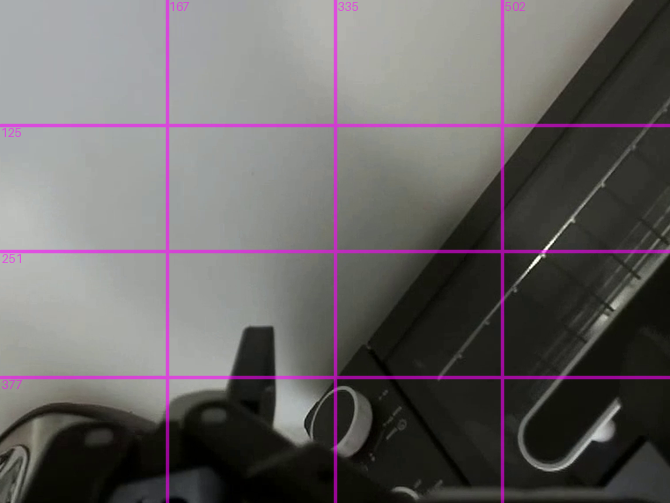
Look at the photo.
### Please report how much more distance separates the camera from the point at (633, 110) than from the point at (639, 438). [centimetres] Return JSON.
{"value_cm": 10.3}

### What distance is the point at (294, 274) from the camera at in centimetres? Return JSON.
{"value_cm": 42.1}

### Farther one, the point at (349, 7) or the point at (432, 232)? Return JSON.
{"value": "point at (432, 232)"}

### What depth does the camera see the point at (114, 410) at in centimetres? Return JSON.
{"value_cm": 42.3}

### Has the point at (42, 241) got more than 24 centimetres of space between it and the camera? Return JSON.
{"value": true}

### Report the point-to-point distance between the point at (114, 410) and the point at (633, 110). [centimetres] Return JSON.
{"value_cm": 36.5}

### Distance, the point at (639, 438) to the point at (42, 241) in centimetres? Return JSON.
{"value_cm": 32.8}

